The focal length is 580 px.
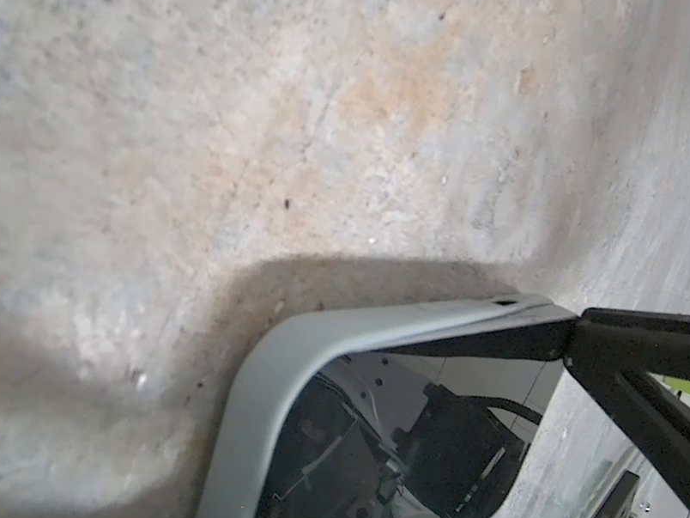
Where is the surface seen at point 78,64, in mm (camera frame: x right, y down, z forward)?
(-30, -20, 59)

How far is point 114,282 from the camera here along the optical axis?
0.072 m

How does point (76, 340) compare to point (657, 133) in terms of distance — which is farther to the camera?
point (657, 133)

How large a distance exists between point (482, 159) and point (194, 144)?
3.66 inches

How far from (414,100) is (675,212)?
33.4cm

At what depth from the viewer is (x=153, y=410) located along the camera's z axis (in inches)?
3.29

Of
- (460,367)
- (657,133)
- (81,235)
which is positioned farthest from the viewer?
(657,133)

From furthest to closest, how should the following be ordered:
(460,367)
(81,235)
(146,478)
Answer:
(460,367) → (146,478) → (81,235)

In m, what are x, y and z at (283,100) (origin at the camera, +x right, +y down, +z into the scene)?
(-0.010, -0.023, 0.088)

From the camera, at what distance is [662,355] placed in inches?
7.18

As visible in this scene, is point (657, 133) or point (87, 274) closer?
point (87, 274)

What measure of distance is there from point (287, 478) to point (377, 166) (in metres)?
0.056

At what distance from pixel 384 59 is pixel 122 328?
0.213ft

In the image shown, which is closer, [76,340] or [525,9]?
[76,340]

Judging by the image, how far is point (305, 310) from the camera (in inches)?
4.25

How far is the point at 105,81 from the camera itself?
6.3cm

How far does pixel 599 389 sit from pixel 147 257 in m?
0.163

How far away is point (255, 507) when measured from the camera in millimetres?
90

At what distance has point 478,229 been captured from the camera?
16.1cm

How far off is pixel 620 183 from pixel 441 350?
17.8 cm

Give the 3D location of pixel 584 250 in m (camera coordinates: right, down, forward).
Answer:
(0.093, -0.004, 0.252)

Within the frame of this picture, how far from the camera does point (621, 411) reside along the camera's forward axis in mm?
193

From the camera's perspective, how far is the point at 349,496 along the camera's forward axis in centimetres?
11.5
